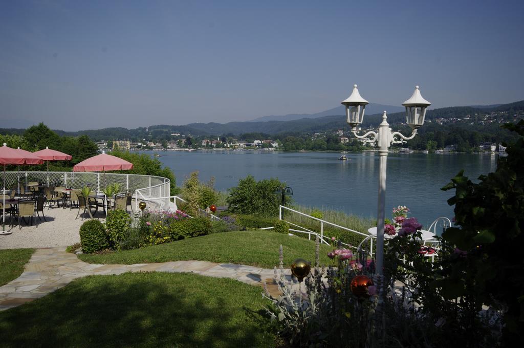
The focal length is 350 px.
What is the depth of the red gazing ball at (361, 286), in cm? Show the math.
Endpoints: (361, 275), (361, 297)
Real size ≈ 17.7 cm
Size in pixels = 297 − 275 = 22 px
Distance from the camera = focal length × real size / size in pixels = 350 × 17.7 / 22 = 281.6 cm
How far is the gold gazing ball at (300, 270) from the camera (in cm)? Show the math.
Endpoints: (306, 261), (294, 277)
Real size ≈ 20.4 cm
Size in pixels = √((306 − 294)² + (277 − 261)²) = 20 px
Distance from the camera = focal length × real size / size in pixels = 350 × 20.4 / 20 = 357.0 cm
